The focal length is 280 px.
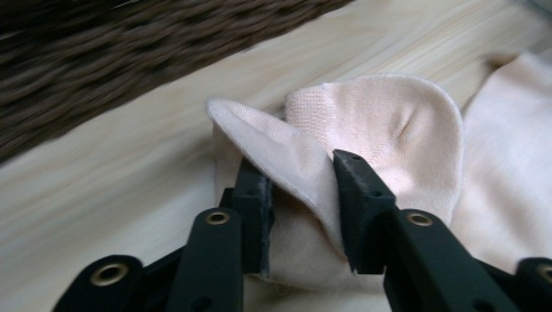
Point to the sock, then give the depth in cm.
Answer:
(363, 130), 11.4 cm

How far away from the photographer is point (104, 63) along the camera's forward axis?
0.109 meters

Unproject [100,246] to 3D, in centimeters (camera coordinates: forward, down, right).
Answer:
(10.2, 3.3, -6.4)

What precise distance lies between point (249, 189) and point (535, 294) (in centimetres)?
6.3

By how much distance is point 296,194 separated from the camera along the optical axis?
8.3 cm

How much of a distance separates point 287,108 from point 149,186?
0.064m

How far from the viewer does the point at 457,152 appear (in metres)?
0.101

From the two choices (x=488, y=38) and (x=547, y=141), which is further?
(x=488, y=38)

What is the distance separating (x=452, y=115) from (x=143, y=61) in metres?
0.125

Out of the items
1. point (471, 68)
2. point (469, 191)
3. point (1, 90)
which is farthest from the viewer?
point (471, 68)

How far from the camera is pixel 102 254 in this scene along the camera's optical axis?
10.1cm

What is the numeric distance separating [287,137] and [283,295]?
5.5cm

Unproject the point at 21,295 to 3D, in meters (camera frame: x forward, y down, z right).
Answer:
(0.092, 0.046, -0.083)

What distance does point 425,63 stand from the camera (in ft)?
0.556

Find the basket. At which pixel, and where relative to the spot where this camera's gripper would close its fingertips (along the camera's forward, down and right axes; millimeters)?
(130, 59), offset (2, -48, -69)

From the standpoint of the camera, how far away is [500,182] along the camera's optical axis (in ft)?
0.442

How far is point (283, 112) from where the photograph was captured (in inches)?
5.49

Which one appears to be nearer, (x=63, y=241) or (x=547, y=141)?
(x=63, y=241)

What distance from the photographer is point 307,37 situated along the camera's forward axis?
16.8 cm
